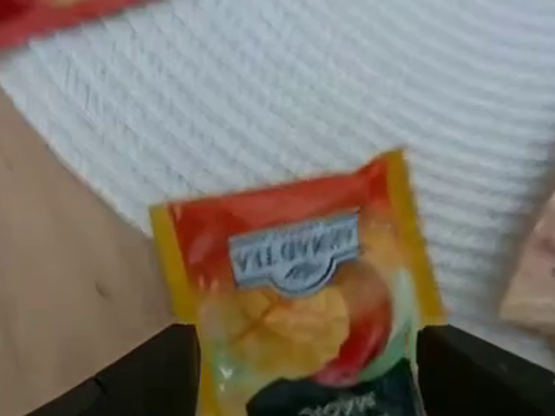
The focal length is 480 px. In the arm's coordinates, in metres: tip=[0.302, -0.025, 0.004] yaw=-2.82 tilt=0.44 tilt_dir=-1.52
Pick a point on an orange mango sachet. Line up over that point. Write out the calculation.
Orange mango sachet: pixel (301, 318)
Going straight down, the gripper lands at: (302, 333)
Error right in the picture ≈ -0.001 m
Error up in the picture ≈ 0.003 m
Picture right, in the arm's axes = (cos(yaw), sin(yaw)) = (cos(-2.82), sin(-2.82)) = (-0.949, -0.316)
Picture up, in the arm's axes = (-sin(yaw), cos(yaw)) = (0.316, -0.949)
Move = error right × picture right + error up × picture up = -0.001 × (-0.949, -0.316) + 0.003 × (0.316, -0.949) = (0.002, -0.003) m
Goal = tip + move = (0.302, -0.025) + (0.002, -0.003) = (0.304, -0.028) m
Distance to move = √(0.002² + (-0.003)²) = 0.004 m
Lined up before moving (within 0.02 m)? 0.004 < 0.02, so yes
